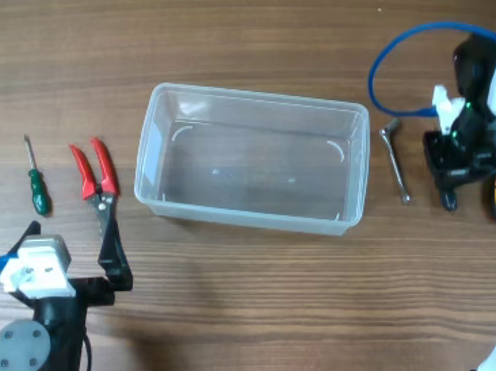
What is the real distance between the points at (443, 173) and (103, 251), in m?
0.46
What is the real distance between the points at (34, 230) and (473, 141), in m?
0.56
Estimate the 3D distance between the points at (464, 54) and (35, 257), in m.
0.60
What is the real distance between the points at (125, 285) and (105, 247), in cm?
5.7
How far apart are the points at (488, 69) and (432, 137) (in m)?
0.18
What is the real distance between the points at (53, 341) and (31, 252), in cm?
19.0
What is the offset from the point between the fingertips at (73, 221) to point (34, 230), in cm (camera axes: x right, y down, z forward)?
-4.8, 1.2, -0.1
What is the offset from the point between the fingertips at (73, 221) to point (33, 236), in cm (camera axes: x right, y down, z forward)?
-5.0, 1.8, 0.1
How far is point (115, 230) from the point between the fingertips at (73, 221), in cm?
5.6
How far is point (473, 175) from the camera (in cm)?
84.4
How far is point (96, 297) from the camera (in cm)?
70.7
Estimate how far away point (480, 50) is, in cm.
71.0
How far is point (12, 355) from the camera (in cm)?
58.1
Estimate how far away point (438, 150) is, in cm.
83.9
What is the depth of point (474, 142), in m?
0.79
